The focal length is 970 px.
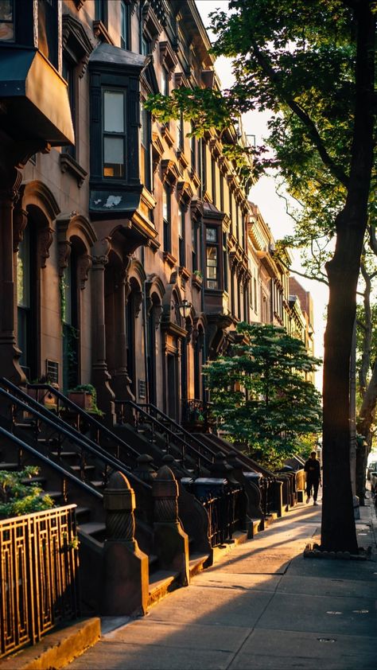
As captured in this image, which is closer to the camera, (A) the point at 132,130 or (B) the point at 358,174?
(B) the point at 358,174

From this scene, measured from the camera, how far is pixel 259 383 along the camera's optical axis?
100 ft

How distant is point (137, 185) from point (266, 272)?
4044 centimetres

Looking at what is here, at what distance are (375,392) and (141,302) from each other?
62.7ft

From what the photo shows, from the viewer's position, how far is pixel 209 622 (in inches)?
379

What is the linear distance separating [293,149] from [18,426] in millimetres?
9024

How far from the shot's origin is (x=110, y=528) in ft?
31.8

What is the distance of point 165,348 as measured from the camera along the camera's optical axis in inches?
1036

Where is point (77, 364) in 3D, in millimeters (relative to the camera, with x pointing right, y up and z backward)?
(-2073, -542, -18156)

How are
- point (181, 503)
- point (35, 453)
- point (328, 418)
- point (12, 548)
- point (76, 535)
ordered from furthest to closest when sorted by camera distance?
point (328, 418), point (181, 503), point (35, 453), point (76, 535), point (12, 548)

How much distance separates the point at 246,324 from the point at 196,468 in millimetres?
14071

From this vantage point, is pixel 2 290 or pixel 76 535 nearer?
pixel 76 535

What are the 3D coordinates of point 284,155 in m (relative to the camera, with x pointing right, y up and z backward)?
(1.91, 3.58, -19.39)

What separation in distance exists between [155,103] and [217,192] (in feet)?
64.3

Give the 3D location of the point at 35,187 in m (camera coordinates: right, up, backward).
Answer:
(-2.48, 2.39, -15.75)

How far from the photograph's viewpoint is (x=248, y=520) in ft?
62.6

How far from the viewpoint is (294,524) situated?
75.6ft

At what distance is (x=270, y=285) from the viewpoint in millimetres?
62125

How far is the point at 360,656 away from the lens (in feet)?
27.4

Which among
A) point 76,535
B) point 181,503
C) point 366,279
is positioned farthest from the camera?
point 366,279

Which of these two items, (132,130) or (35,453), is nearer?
(35,453)

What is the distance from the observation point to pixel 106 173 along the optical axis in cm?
1970

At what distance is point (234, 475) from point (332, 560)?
197 inches
